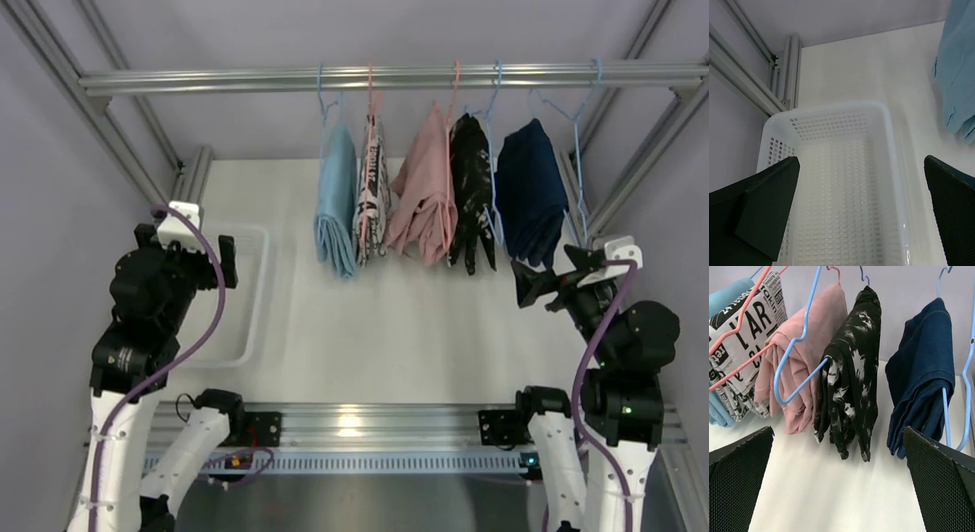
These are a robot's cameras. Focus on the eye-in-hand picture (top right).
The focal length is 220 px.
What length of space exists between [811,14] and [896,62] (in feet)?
0.911

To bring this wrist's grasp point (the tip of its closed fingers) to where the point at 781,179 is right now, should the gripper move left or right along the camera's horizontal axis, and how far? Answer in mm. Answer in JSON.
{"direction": "left", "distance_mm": 46}

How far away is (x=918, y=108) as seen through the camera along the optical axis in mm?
522

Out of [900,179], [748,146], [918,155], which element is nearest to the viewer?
[900,179]

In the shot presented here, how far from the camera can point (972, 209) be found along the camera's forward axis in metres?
0.081

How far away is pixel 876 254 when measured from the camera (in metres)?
0.411

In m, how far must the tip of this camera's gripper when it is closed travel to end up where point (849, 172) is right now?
0.352

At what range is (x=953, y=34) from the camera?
33.5cm

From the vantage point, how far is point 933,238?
0.401 meters

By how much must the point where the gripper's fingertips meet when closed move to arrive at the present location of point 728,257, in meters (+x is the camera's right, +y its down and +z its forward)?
(-0.052, 0.025, -0.070)

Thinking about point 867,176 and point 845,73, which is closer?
point 867,176

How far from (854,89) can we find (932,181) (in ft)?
1.597

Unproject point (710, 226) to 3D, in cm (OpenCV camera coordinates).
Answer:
(-4.0, 2.8, 6.8)

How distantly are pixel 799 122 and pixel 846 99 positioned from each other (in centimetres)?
15.7

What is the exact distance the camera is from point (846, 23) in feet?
2.138

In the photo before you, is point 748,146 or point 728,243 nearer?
point 728,243

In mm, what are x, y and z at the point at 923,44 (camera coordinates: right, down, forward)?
(233, -256, 604)

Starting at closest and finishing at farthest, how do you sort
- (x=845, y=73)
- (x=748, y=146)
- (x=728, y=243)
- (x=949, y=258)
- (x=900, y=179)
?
(x=728, y=243)
(x=949, y=258)
(x=900, y=179)
(x=748, y=146)
(x=845, y=73)

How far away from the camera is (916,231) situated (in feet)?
1.356

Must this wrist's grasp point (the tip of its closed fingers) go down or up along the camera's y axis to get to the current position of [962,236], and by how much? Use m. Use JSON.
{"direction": "down", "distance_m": 0.025}

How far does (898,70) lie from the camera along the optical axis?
58.4cm

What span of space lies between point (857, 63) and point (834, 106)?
0.777ft

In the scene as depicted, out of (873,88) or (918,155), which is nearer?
(918,155)

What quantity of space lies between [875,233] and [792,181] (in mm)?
347

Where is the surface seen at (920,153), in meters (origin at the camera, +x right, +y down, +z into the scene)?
(0.175, 0.047, 0.475)

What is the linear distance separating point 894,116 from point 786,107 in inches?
10.69

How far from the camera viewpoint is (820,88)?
2.034 ft
